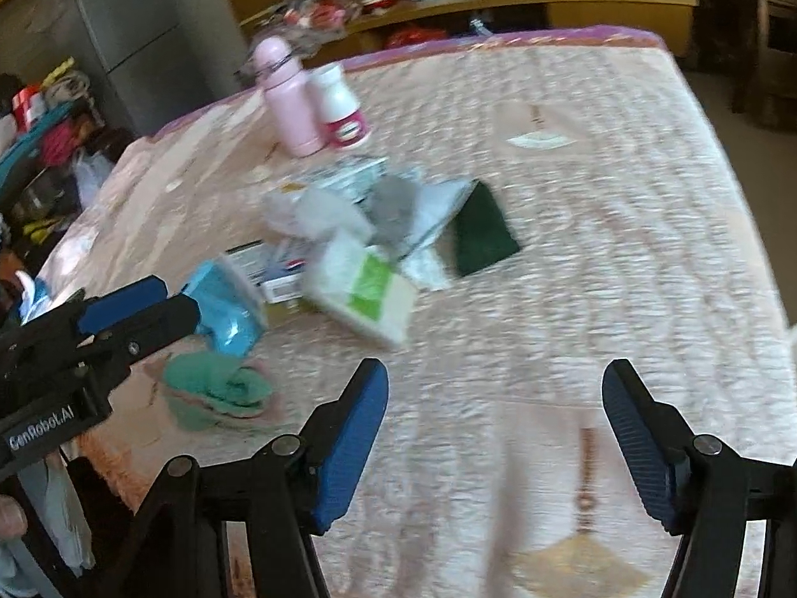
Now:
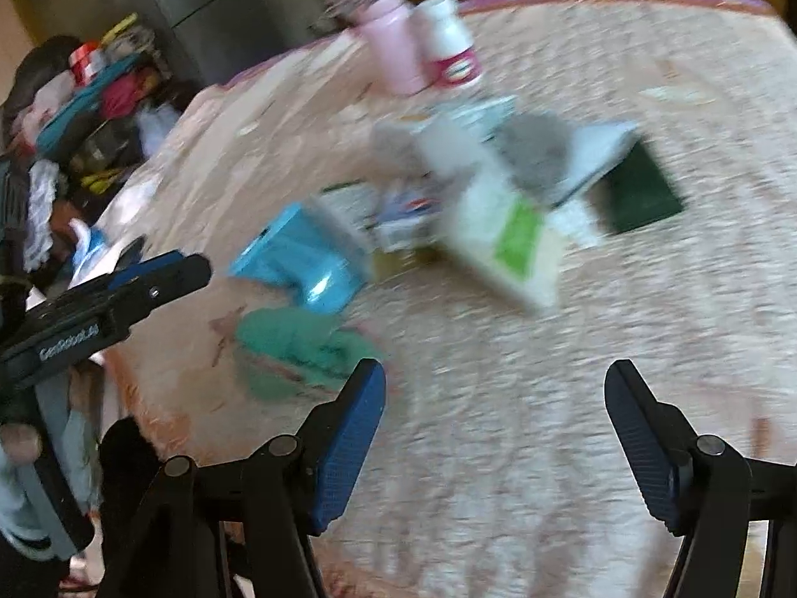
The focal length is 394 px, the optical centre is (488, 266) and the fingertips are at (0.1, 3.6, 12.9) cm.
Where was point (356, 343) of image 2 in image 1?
[254, 380]
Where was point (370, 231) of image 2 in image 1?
[259, 286]
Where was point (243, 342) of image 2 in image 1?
[169, 382]
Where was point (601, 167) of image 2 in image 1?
[439, 222]
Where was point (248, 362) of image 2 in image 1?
[175, 399]
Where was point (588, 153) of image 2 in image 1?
[430, 211]
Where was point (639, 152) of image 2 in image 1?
[481, 203]
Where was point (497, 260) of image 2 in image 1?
[350, 308]
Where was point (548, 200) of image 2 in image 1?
[398, 253]
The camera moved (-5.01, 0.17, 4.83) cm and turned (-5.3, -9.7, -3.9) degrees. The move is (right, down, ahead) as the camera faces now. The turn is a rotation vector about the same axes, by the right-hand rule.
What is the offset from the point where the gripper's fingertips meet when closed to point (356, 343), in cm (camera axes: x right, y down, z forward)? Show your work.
In image 1: (254, 380)
Lens distortion: too large to triangulate
Estimated depth ≈ 21.0 cm
Right of the camera ≈ -7.5 cm
Down from the camera ≈ 4.4 cm
Offset = (right, down, depth) - fingertips = (-7.5, 4.4, 21.0) - (0.1, 3.6, 12.9) = (-7.6, 0.8, 8.1) cm
Would closing now pinch that exact spot? no
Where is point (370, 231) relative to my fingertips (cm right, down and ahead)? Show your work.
In image 1: (259, 286)
Lens distortion: too large to triangulate
Estimated depth ≈ 23.6 cm
Right of the camera ≈ -7.3 cm
Down from the camera ≈ -2.2 cm
Offset = (right, down, depth) - fingertips = (-7.3, -2.2, 23.6) - (0.1, 3.6, 12.9) = (-7.4, -5.8, 10.7) cm
Would closing now pinch that exact spot? no
